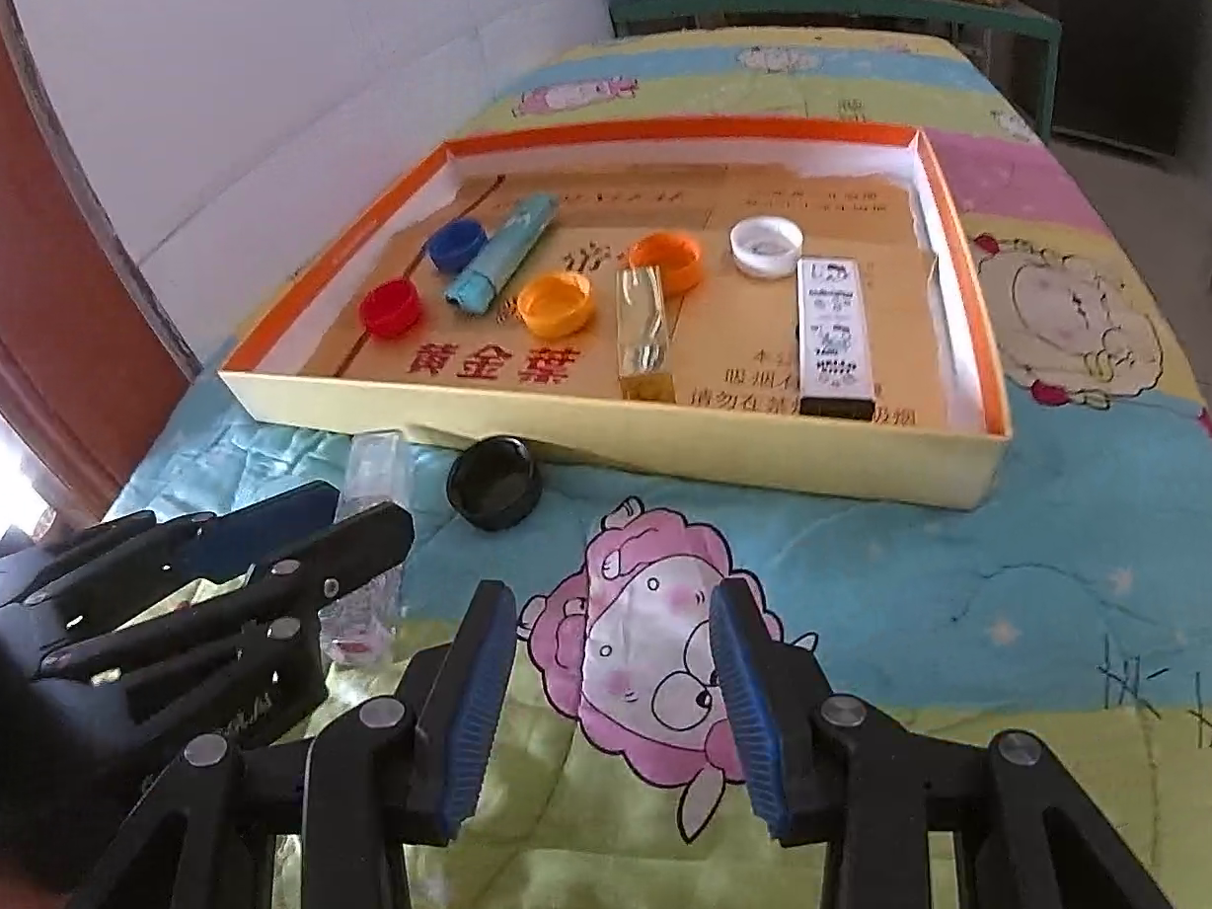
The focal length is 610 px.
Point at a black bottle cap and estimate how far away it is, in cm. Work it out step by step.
Location: (494, 482)
Edges: (455, 511), (534, 458)
Apparent size = √((534 - 455)² + (511 - 458)²) = 95 px
Actual size ≈ 3.1 cm
Depth = focal length × actual size / apparent size = 610 × 3.1 / 95 = 19.9 cm
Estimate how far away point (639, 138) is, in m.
0.332
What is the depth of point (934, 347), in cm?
20.6
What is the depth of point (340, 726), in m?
0.071
